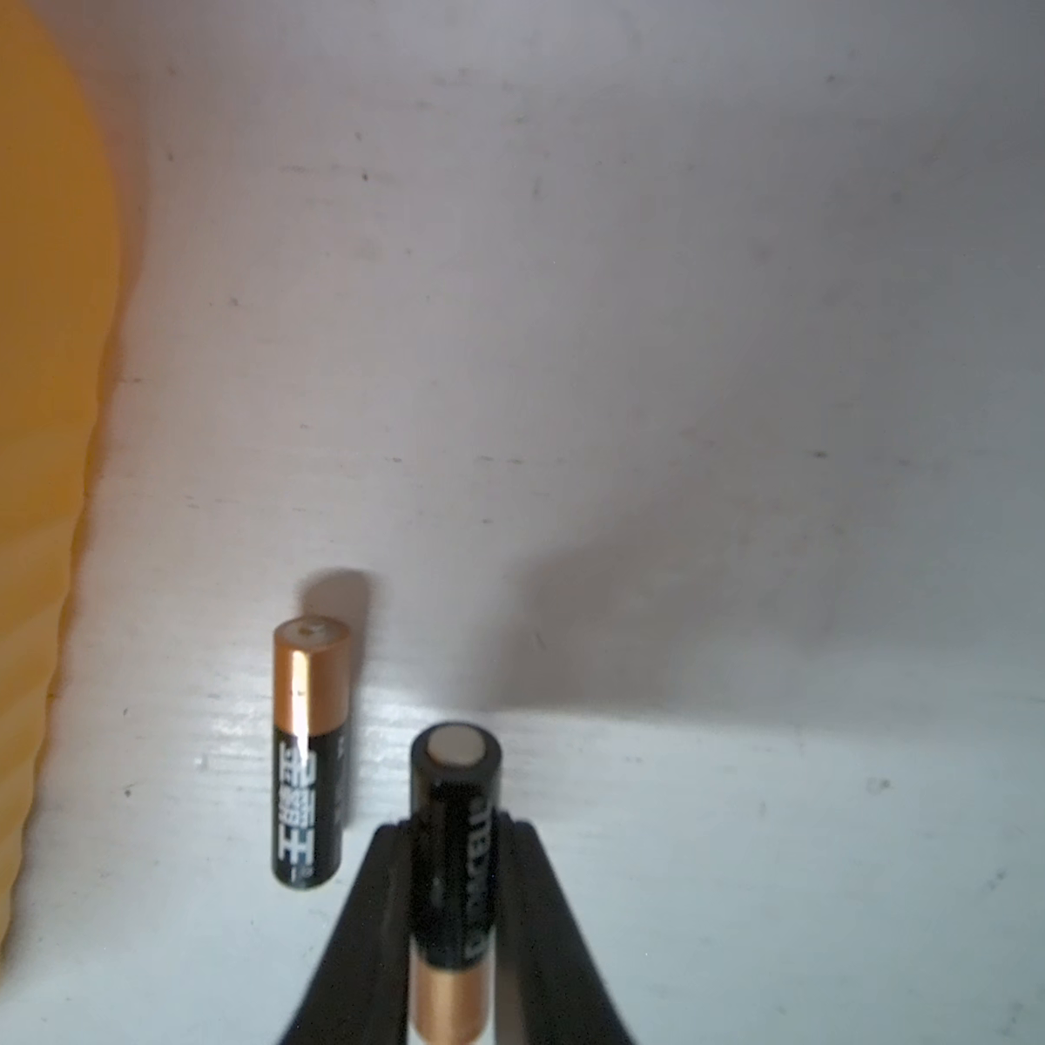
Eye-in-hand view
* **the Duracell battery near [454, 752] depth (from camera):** 8 cm.
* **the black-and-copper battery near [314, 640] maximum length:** 5 cm.
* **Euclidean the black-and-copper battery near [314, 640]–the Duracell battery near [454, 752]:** 3 cm.
